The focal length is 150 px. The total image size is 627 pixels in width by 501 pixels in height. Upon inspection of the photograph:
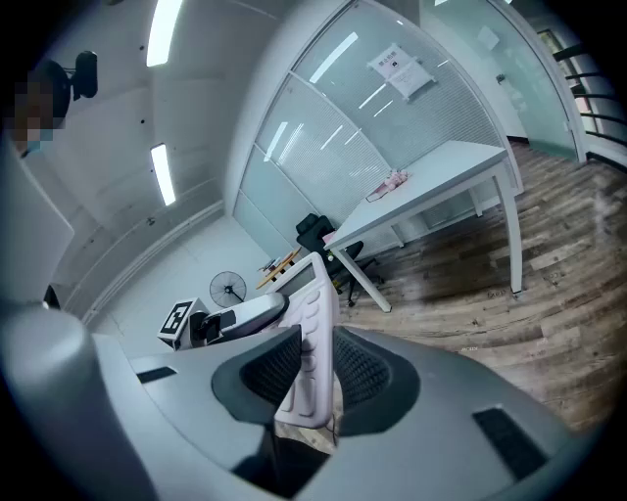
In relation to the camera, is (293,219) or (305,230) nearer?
(305,230)

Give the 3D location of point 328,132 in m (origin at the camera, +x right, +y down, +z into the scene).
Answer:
(0.142, -1.352, 1.385)

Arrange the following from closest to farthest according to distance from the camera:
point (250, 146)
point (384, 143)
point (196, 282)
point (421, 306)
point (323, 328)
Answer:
point (323, 328), point (421, 306), point (384, 143), point (250, 146), point (196, 282)

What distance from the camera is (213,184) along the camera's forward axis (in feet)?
10.339

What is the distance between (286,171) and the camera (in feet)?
6.589

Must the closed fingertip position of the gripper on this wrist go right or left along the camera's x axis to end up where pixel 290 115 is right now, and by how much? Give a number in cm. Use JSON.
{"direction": "left", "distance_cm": 30.7}

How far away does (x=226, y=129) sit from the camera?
1.925 m

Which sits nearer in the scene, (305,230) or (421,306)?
(421,306)

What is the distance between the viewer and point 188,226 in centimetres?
302.5

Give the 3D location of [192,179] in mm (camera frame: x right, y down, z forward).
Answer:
(-2789, -1667, 2565)

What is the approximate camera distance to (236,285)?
3.366 metres

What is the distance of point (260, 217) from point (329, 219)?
1.717 metres

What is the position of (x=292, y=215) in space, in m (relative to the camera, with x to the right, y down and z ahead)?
(-0.416, -0.662, 2.551)

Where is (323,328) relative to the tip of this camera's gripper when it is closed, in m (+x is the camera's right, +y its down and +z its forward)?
(0.013, 0.006, 0.002)

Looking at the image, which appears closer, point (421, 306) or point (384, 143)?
point (421, 306)

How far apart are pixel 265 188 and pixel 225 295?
8.608 ft

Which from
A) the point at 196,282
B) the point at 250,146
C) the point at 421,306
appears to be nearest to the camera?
the point at 421,306

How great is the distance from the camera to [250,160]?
2192 mm

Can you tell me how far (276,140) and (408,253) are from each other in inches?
89.05

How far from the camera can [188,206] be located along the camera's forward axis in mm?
2995

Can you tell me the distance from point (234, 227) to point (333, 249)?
12.286 ft

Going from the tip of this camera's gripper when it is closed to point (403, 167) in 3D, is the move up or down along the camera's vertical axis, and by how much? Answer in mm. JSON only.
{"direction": "up", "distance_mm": 926}

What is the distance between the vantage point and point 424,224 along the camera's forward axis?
1484 millimetres

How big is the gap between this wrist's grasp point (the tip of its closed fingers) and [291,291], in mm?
55

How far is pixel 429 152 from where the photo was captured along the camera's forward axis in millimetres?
1028

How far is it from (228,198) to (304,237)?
2543 mm

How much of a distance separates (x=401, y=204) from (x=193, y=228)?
15.007ft
